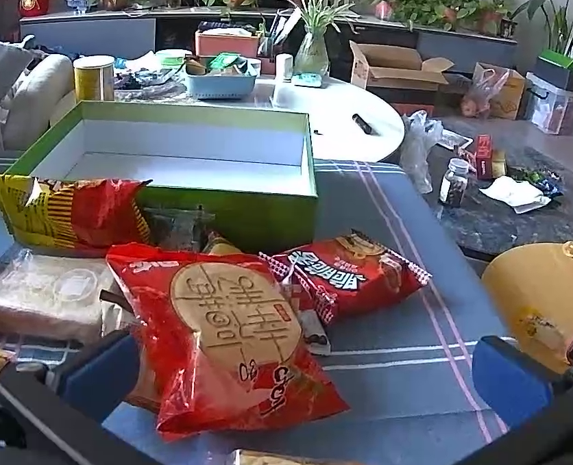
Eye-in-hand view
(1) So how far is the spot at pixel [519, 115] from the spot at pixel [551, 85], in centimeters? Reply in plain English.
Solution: The vector from the spot at pixel [519, 115] to the spot at pixel [551, 85] has a length of 26.0 cm.
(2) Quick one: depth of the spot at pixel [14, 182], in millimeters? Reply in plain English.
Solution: From the viewpoint of this photo, the spot at pixel [14, 182] is 321 mm away.
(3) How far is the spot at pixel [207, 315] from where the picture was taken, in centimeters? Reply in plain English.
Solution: Along the camera's viewing axis, the spot at pixel [207, 315] is 24.7 cm out.
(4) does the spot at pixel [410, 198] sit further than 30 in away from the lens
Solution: no
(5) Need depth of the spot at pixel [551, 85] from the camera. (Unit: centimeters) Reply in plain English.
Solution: The spot at pixel [551, 85] appears at a camera distance of 220.1 cm.
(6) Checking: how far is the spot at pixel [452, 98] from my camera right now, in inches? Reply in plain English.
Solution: From where the picture was taken, the spot at pixel [452, 98] is about 90.8 in away.
